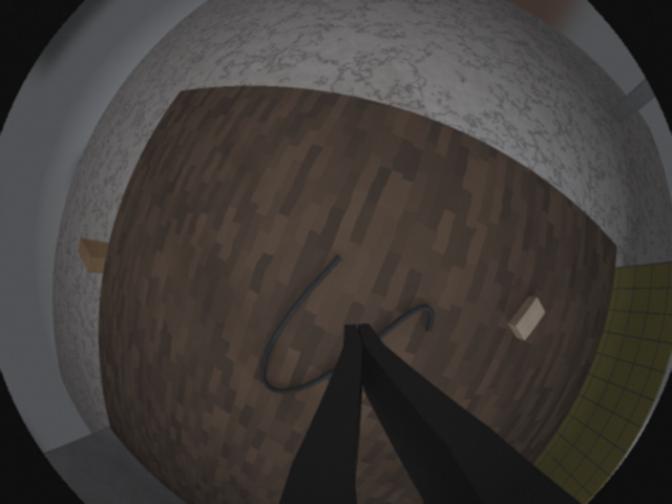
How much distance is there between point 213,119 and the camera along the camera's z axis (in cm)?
24.5

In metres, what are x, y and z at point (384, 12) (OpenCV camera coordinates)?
(0.391, -1.919, 0.979)

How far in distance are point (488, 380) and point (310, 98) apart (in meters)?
0.381

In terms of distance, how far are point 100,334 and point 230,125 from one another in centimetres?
49.3

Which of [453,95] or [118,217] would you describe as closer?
[118,217]

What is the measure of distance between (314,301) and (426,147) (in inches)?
7.58

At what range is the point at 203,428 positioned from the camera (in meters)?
0.199

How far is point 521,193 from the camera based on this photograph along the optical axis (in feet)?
0.591

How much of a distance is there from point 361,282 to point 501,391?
0.205m

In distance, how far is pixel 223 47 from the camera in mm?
1145

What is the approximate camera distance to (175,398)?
209mm

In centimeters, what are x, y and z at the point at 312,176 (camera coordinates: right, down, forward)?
(-2.4, -7.5, 21.2)

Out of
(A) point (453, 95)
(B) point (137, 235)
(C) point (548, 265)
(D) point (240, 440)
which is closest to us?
(C) point (548, 265)

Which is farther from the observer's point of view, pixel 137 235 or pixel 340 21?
pixel 340 21

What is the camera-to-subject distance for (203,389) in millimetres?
205

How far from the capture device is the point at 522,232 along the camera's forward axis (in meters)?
0.176

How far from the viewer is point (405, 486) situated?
0.157m
